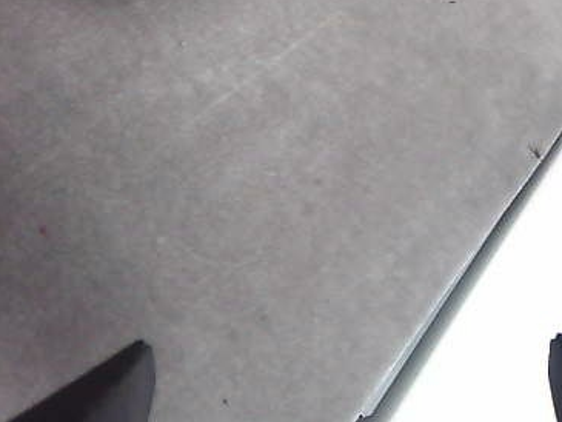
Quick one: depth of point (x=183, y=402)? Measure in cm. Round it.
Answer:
28 centimeters.
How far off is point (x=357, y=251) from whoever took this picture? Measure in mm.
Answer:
334 millimeters.
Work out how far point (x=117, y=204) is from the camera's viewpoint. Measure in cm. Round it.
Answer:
29 centimeters.
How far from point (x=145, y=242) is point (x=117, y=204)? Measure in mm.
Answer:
19 millimeters.
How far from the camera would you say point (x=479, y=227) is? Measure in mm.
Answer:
370 millimeters.
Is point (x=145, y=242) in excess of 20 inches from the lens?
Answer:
No.
